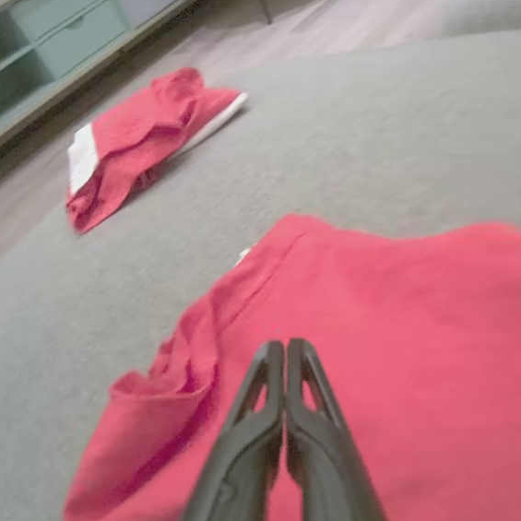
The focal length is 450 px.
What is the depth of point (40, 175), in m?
1.777
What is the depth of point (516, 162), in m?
0.218
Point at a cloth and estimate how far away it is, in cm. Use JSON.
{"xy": [162, 121], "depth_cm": 36.3}
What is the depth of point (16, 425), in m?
0.271
